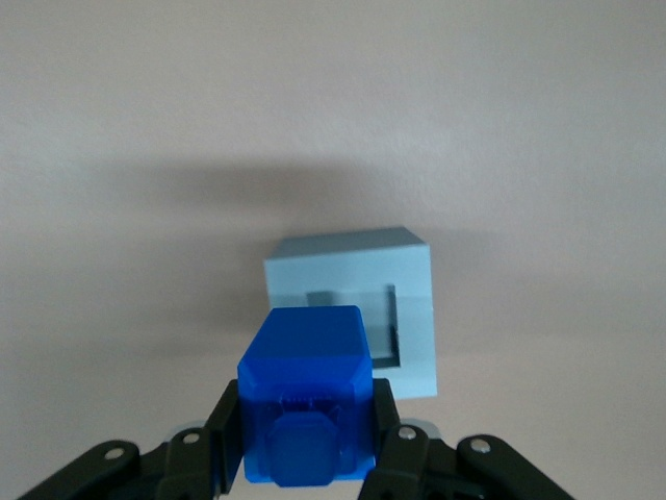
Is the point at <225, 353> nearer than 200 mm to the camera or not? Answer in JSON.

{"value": false}

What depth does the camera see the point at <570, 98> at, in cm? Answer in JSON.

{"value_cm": 27.2}

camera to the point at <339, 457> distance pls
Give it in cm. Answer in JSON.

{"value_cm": 13.1}

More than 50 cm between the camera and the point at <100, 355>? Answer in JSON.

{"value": false}

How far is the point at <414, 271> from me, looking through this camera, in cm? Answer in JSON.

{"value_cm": 22.1}

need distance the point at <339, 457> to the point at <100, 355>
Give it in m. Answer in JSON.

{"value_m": 0.254}

